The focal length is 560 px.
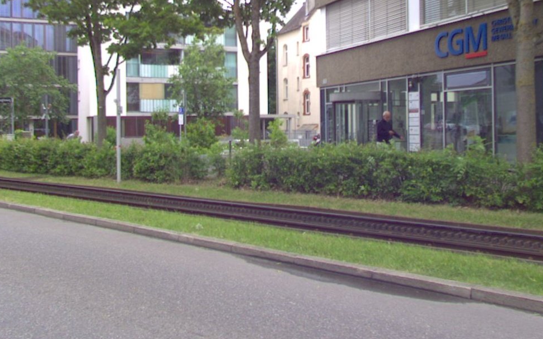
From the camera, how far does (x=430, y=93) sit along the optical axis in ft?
59.0

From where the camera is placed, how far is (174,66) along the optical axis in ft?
147

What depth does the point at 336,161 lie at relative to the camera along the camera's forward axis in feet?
36.8

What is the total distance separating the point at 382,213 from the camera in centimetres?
999

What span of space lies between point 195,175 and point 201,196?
6.67ft

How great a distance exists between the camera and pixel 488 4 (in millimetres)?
15048

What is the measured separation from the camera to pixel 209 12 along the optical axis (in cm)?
1553

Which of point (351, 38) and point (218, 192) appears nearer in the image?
point (218, 192)

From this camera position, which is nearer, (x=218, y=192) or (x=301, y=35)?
(x=218, y=192)

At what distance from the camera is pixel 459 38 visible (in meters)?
15.9

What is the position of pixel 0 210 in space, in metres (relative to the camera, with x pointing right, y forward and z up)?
(-5.30, 10.90, -0.77)

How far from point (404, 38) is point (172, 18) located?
7.70 meters

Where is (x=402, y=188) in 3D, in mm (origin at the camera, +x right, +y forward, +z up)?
(2520, 10884, -338)

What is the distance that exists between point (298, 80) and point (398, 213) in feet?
153

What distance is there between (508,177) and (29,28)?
46048mm

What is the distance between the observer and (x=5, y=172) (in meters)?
20.4

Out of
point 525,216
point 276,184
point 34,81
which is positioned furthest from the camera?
point 34,81

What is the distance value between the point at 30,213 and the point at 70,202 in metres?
1.49

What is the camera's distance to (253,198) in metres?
12.1

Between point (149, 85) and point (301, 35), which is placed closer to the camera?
point (149, 85)

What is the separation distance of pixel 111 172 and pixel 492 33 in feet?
37.1

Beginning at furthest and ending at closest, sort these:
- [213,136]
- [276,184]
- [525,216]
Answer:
[213,136] > [276,184] > [525,216]

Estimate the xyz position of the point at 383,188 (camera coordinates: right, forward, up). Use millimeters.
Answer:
(2133, 10819, -349)
